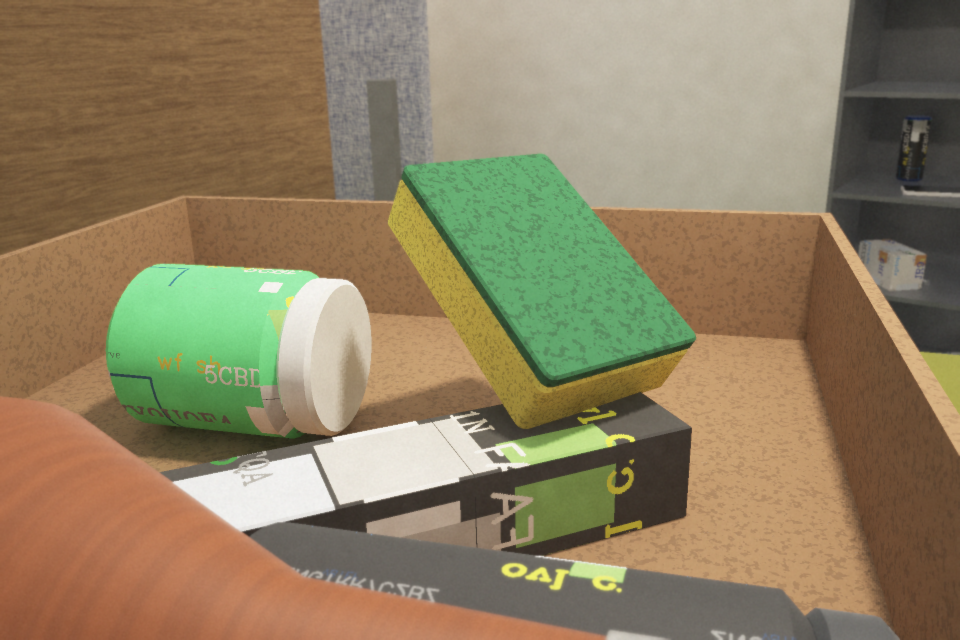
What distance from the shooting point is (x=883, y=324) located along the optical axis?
28.2 cm

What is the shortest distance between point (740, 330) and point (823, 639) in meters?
0.339

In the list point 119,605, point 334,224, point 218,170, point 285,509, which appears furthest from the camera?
point 218,170

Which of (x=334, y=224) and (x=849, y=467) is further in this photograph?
(x=334, y=224)

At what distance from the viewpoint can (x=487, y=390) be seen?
412 millimetres

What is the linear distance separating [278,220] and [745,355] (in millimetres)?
296

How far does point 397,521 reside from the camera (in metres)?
0.255

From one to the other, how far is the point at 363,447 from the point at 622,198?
12.514ft

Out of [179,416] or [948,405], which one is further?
[179,416]

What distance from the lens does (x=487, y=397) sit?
40.4cm

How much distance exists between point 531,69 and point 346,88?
1.119 m

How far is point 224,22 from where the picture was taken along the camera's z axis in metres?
4.044

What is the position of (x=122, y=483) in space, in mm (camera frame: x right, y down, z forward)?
(-54, 25, 125)

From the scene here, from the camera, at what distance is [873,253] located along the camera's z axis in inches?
68.81

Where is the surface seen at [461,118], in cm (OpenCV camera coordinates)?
(-9.9, -107.3, 438.0)

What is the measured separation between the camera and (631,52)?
3.735 metres

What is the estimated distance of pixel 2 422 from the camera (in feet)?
0.414
